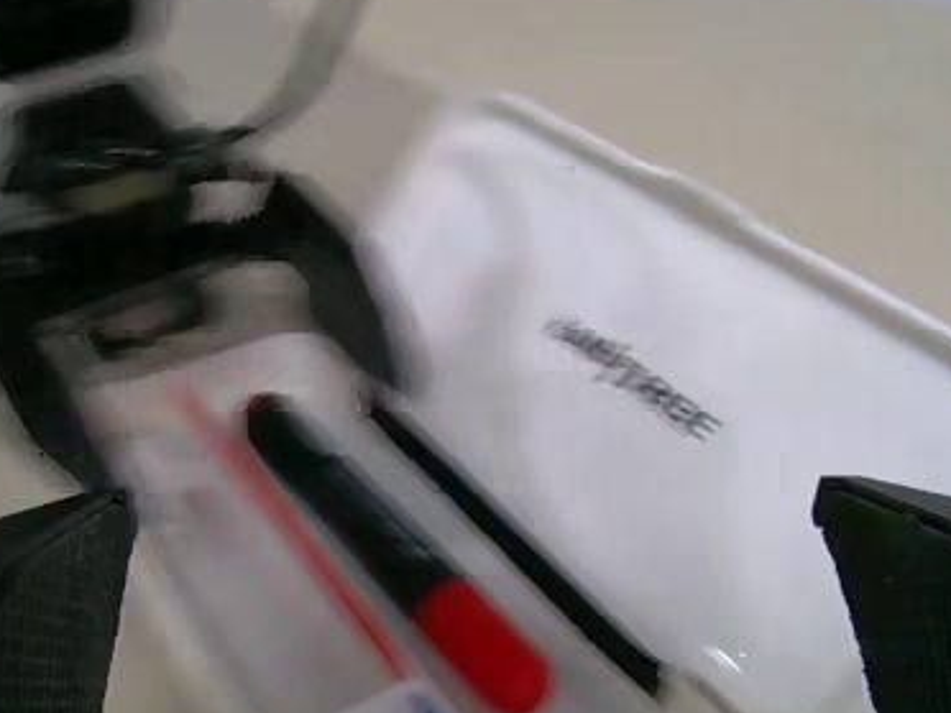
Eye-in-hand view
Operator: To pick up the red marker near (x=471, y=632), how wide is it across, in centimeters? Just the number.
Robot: 1.7
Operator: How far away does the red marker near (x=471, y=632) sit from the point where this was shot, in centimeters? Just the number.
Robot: 23.9
